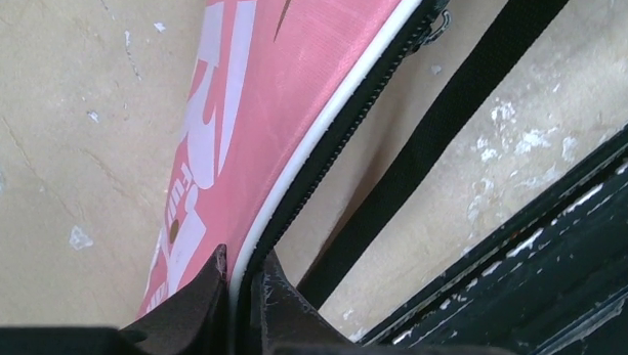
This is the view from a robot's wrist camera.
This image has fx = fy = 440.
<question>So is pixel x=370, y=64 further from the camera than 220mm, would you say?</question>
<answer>No</answer>
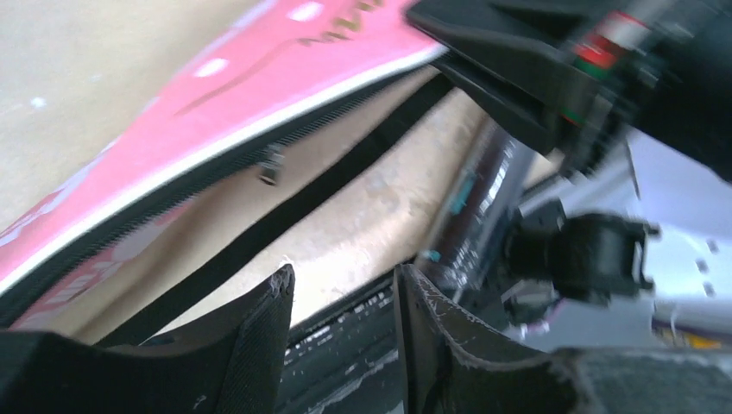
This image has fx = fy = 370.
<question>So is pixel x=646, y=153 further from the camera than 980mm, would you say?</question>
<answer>No</answer>
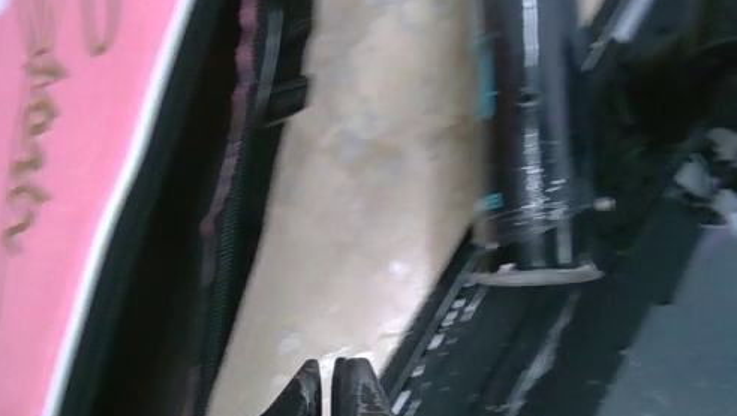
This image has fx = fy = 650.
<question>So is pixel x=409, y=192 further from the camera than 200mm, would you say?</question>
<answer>Yes</answer>
